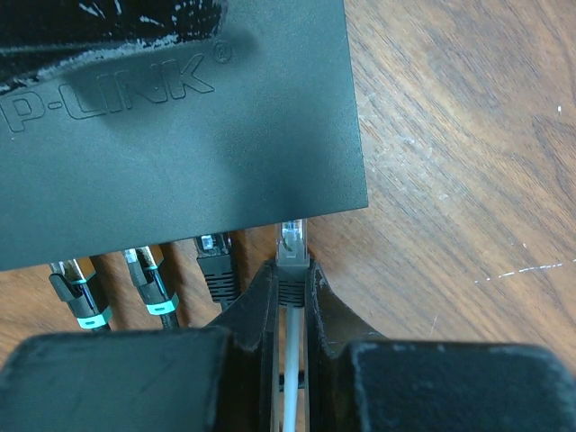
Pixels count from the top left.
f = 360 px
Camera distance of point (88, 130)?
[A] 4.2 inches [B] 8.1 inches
A
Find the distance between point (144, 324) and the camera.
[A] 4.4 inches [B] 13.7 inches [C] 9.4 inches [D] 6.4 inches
D
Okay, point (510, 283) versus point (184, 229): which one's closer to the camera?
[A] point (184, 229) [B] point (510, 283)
A
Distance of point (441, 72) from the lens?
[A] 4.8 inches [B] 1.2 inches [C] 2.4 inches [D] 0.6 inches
A
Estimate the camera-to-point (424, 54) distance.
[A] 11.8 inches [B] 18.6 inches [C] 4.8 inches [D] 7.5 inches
C
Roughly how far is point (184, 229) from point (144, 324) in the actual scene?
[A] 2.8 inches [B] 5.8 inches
A
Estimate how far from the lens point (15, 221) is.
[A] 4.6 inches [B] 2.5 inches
A
